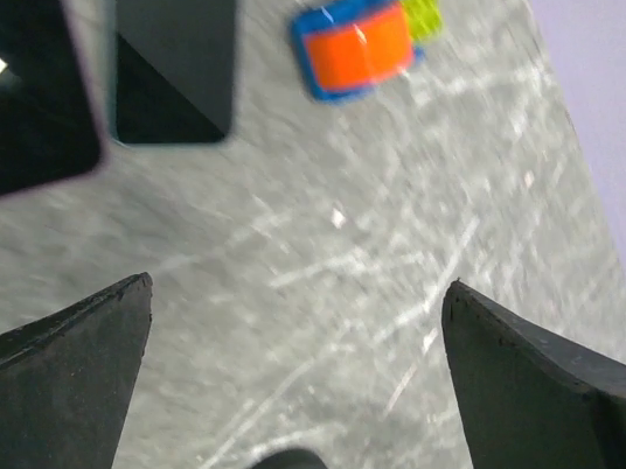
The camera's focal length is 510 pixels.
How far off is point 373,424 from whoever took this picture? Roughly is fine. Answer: Close to 18 inches.
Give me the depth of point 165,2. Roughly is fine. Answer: Approximately 10 inches.
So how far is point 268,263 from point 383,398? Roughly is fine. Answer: 8 inches
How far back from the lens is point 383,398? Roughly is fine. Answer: It's 18 inches away.
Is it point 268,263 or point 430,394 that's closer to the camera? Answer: Point 268,263 is nearer.
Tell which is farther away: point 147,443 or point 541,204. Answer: Farther: point 541,204
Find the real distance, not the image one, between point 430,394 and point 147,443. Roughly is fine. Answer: I get 11 inches.
